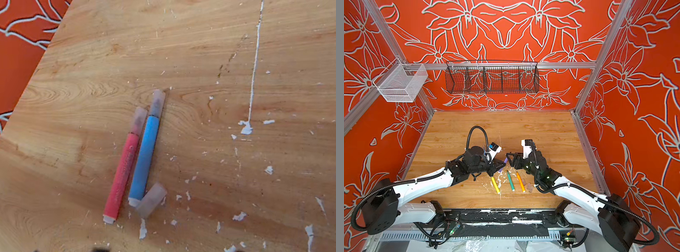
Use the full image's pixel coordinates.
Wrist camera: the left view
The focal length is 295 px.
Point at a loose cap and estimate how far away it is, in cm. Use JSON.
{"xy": [152, 199], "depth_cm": 30.7}
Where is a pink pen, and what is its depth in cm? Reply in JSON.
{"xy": [124, 170], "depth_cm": 34.9}
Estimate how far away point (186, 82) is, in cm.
36.6
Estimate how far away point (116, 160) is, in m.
0.381
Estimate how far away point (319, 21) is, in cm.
28.8
